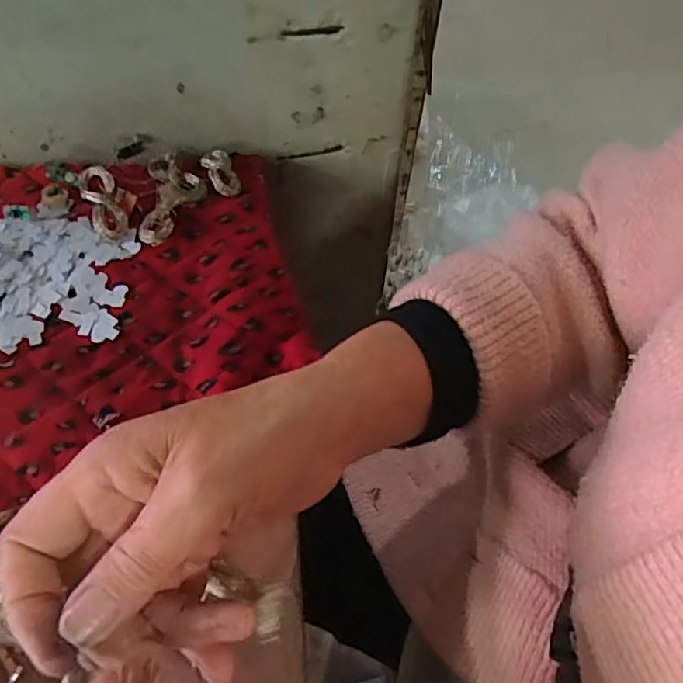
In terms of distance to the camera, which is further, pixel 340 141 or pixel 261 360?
pixel 340 141

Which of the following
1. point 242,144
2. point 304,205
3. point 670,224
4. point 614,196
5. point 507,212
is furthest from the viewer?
point 507,212

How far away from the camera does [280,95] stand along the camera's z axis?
16.49 inches

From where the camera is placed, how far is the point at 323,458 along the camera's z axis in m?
0.23

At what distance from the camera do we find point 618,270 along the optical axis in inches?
11.51

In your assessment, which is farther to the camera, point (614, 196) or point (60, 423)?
point (60, 423)

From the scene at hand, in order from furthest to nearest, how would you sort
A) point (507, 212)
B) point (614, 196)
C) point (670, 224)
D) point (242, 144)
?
point (507, 212) → point (242, 144) → point (614, 196) → point (670, 224)

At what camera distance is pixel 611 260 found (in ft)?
0.97

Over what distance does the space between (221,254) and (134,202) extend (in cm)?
7.7

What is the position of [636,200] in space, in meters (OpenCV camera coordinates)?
(0.146, -0.070, 0.283)

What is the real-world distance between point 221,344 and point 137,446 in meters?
0.15

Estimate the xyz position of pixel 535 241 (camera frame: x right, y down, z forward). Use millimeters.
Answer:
(106, -55, 313)

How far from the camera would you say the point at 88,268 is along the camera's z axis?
387 millimetres

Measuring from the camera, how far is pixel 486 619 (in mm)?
334

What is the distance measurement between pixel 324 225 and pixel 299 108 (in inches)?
5.33

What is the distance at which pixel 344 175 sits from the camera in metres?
0.49

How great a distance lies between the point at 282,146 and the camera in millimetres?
459

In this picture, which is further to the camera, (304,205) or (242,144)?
(304,205)

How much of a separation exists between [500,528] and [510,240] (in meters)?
0.18

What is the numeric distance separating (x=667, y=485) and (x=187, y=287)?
297 millimetres

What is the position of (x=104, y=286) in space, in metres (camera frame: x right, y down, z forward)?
(-0.158, -0.036, 0.381)

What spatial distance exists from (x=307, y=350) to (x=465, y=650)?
20.0 centimetres

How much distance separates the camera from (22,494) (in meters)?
0.31
